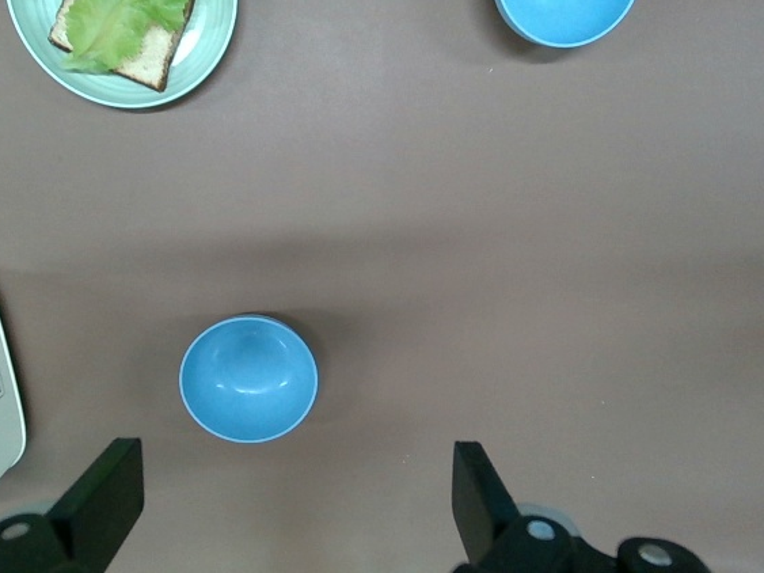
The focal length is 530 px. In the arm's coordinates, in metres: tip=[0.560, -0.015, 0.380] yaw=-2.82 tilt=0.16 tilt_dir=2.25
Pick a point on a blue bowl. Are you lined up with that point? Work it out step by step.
Blue bowl: pixel (250, 372)
Going straight down, the gripper lands at: (301, 224)
Offset right in the picture: about -0.059 m
Offset up in the picture: about -0.157 m
Picture right, in the arm's axes = (cos(yaw), sin(yaw)) = (cos(-2.82), sin(-2.82)) = (-0.949, -0.316)
Picture up, in the arm's axes = (-sin(yaw), cos(yaw)) = (0.316, -0.949)
Move = offset right * picture right + offset up * picture up = -0.059 * (-0.949, -0.316) + (-0.157) * (0.316, -0.949) = (0.006, 0.168) m
Goal = tip + move = (0.560, -0.015) + (0.006, 0.168) = (0.566, 0.153) m
Distance to move = sqrt(0.006^2 + 0.168^2) = 0.168 m
Lined up (within 0.02 m)? 0.168 >= 0.02, so no
